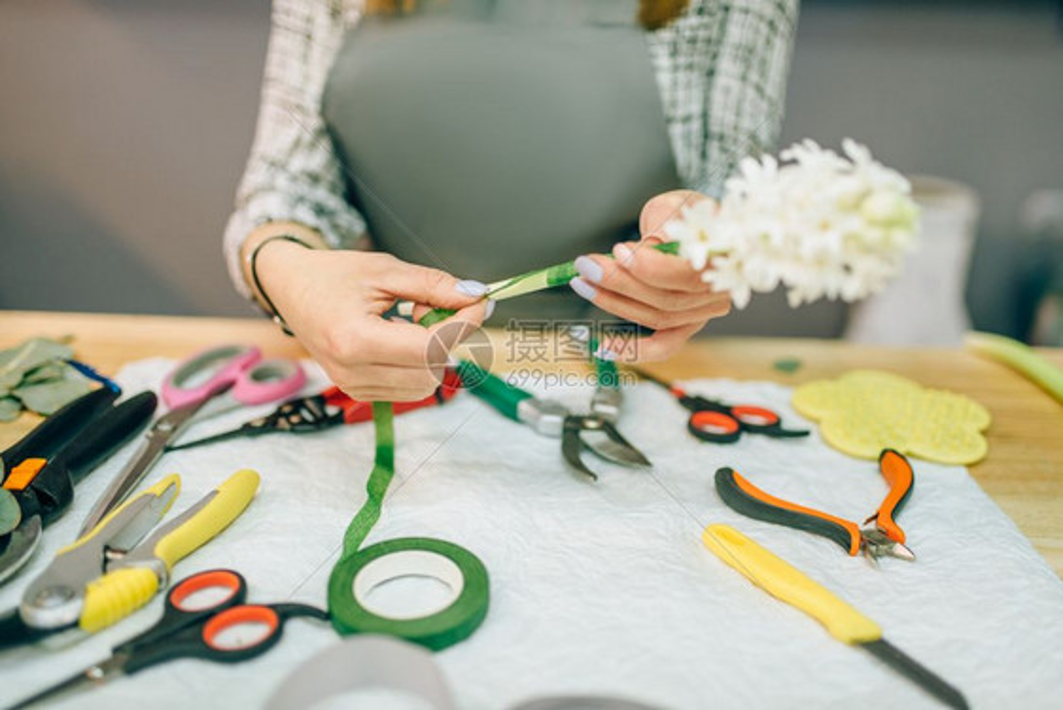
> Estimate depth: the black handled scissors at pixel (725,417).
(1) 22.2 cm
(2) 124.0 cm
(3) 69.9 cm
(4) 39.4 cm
3
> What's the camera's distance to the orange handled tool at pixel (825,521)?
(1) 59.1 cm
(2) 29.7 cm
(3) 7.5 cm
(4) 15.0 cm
1
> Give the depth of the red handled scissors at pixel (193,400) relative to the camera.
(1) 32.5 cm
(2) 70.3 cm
2
